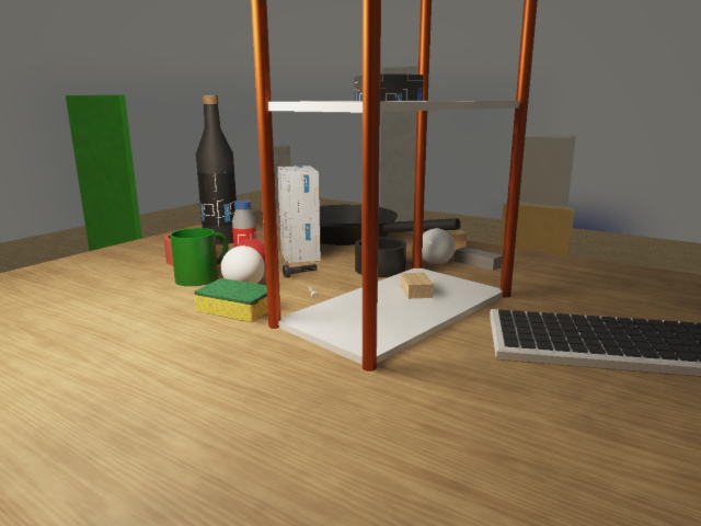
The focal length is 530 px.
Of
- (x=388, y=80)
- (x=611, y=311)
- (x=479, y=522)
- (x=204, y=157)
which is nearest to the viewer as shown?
(x=479, y=522)

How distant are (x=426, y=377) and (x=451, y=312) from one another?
0.563ft

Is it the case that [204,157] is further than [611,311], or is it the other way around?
[204,157]

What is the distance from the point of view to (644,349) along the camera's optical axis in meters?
0.617

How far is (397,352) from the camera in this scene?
0.645m

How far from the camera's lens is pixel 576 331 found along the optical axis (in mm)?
665

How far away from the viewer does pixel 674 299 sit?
0.811 metres

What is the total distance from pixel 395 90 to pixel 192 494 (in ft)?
1.517

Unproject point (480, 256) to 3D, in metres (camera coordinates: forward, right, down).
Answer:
(0.963, 0.235, -0.011)

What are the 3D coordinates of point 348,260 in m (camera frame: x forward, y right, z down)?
(1.015, -0.003, -0.005)

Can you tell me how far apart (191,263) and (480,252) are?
0.512m

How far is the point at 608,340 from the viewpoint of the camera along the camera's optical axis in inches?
25.10

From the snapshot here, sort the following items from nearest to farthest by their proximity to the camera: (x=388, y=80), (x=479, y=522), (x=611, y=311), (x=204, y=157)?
1. (x=479, y=522)
2. (x=388, y=80)
3. (x=611, y=311)
4. (x=204, y=157)

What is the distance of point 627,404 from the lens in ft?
1.753

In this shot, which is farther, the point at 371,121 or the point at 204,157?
the point at 204,157

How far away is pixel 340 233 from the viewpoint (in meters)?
1.096

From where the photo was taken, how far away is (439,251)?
3.106ft

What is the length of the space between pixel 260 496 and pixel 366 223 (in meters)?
0.277

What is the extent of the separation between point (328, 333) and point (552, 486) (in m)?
0.327

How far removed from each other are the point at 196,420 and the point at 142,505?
11.3 cm

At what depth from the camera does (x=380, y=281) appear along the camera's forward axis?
2.852ft

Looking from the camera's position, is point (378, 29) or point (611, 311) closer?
point (378, 29)

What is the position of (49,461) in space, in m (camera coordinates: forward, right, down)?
(0.453, -0.256, 0.169)
